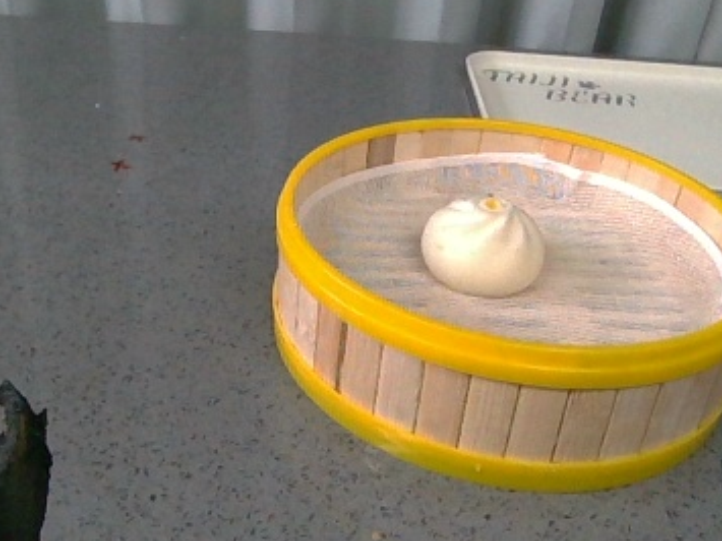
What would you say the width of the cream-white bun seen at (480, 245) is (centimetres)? 5.5cm
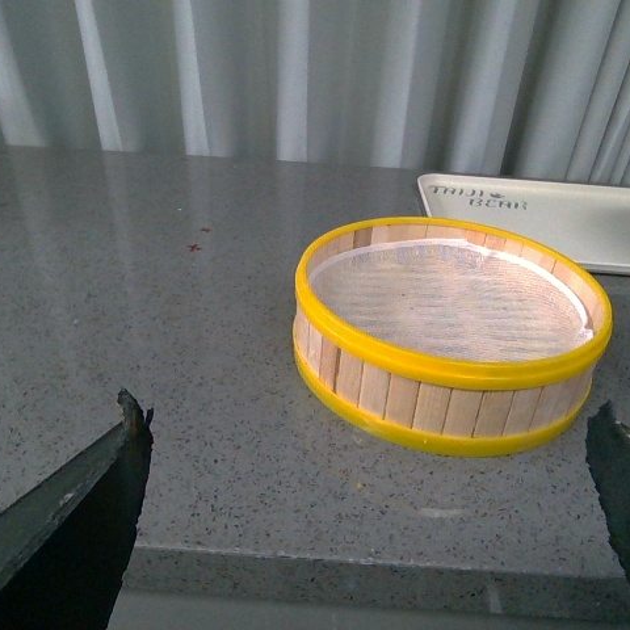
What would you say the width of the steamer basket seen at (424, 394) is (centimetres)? 18.3cm
